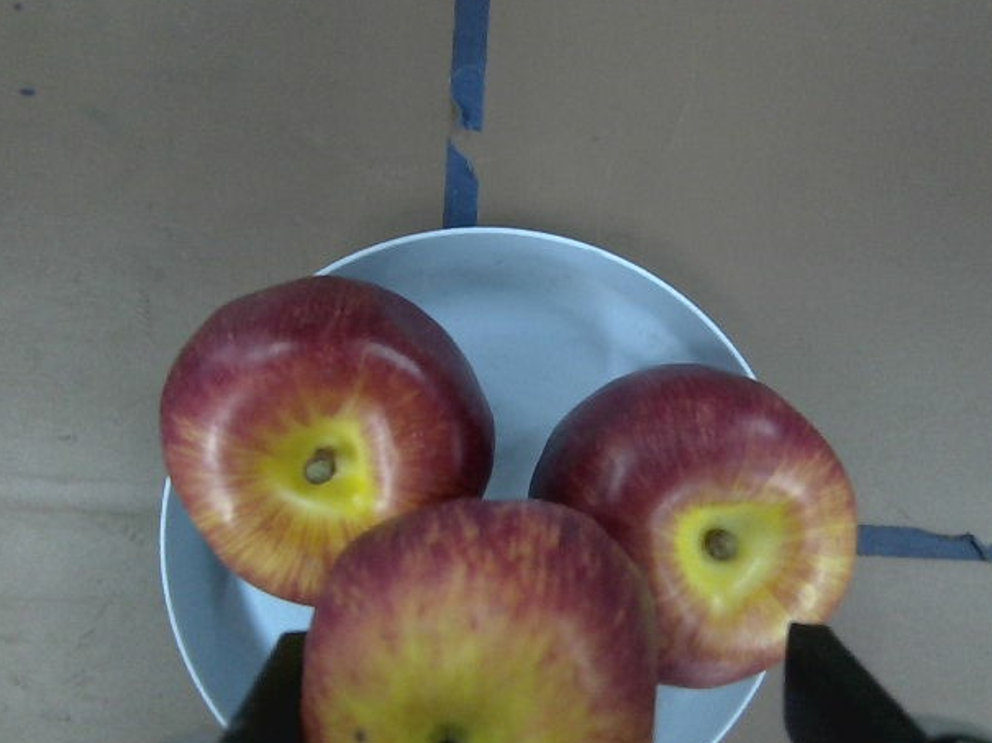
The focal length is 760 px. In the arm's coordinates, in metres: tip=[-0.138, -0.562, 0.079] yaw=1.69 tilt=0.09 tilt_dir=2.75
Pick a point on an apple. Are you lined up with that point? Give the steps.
Apple: at (323, 412)
Where the gripper would land: (521, 546)
Offset right in the picture ≈ -0.046 m
Offset up in the picture ≈ 0.050 m
Picture right, in the arm's axes = (cos(yaw), sin(yaw)) = (cos(1.69), sin(1.69)) = (-0.119, 0.993)
Picture up, in the arm's axes = (-sin(yaw), cos(yaw)) = (-0.993, -0.119)
Move = offset right * picture right + offset up * picture up = -0.046 * (-0.119, 0.993) + 0.050 * (-0.993, -0.119) = (-0.044, -0.052) m
New position = tip + move = (-0.138, -0.562) + (-0.044, -0.052) = (-0.182, -0.614) m
Length of the move = sqrt((-0.044)^2 + (-0.052)^2) = 0.068 m
Lined up (within 0.02 m)? 0.068 >= 0.02, so no
